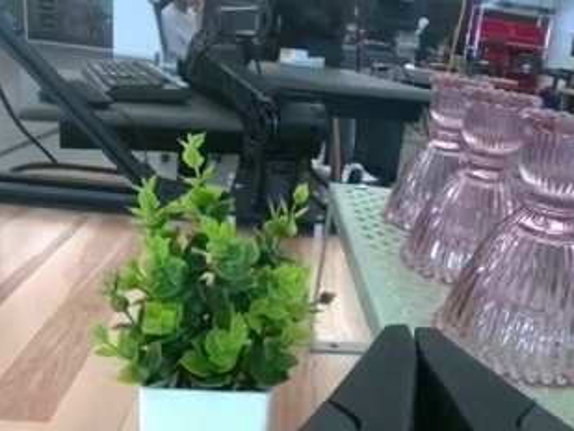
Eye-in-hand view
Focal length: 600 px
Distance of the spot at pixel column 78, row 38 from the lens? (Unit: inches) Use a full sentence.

Along the camera's viewing axis, the spot at pixel column 78, row 38 is 164.6 inches out.

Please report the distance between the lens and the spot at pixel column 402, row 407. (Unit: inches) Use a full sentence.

The distance from the camera to the spot at pixel column 402, row 407 is 2.8 inches.

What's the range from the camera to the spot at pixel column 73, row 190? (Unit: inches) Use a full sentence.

In camera coordinates, the spot at pixel column 73, row 190 has a depth of 29.4 inches.

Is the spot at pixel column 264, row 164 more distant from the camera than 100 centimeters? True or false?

False.

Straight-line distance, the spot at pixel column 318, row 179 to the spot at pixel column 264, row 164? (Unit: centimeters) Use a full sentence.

The 3D distance between the spot at pixel column 318, row 179 and the spot at pixel column 264, row 164 comes to 7.4 centimeters.

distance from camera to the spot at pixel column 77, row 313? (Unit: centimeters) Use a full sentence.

From the lens, the spot at pixel column 77, row 313 is about 49.2 centimeters away.

